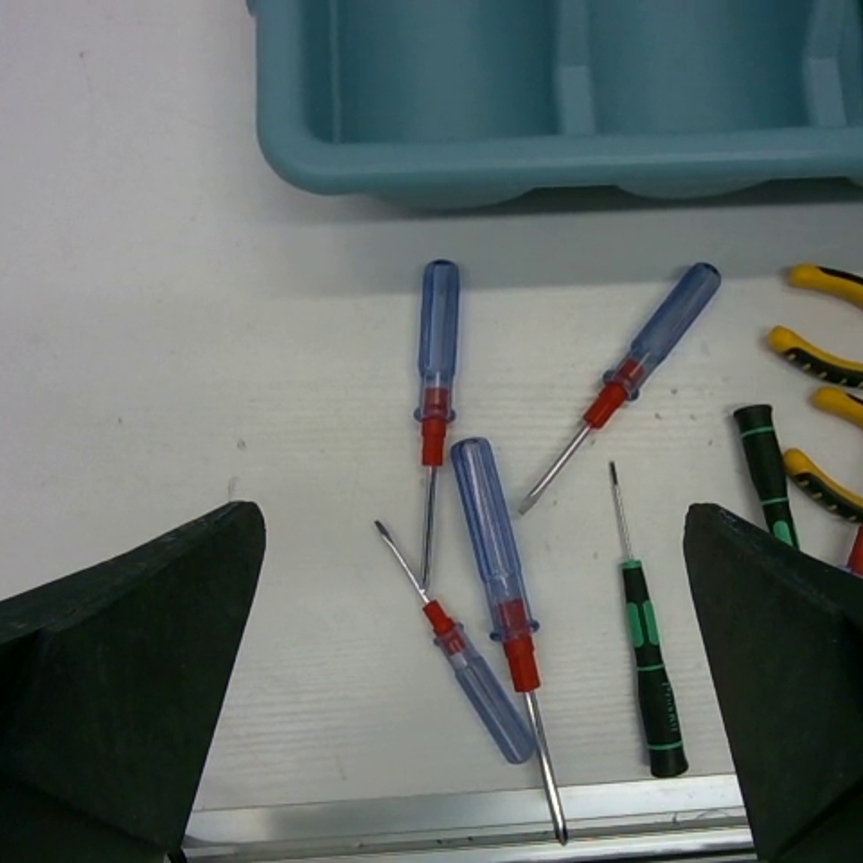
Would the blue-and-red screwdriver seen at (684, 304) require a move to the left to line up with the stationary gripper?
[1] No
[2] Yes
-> 2
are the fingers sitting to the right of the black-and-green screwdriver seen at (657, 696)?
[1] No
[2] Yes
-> 1
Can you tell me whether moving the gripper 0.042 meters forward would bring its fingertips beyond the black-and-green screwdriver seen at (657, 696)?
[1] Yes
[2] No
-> 1
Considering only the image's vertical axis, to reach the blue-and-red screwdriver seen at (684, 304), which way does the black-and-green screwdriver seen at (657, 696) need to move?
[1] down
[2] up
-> 2
